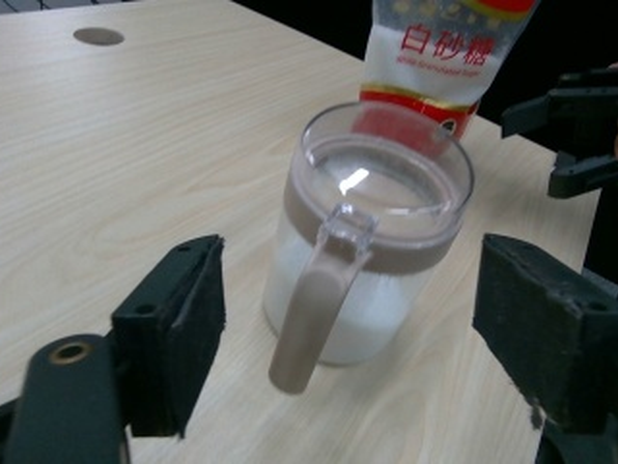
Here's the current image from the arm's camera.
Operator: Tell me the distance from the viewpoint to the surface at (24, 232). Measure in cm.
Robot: 24.1 centimeters
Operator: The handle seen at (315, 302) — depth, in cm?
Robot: 14.6 centimeters
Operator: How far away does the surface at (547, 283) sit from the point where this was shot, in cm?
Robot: 7.5 centimeters
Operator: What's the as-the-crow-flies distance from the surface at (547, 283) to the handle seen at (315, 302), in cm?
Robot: 8.3 centimeters
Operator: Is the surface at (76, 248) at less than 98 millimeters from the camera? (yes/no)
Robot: no
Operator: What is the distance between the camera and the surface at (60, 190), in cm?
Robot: 27.1 centimeters
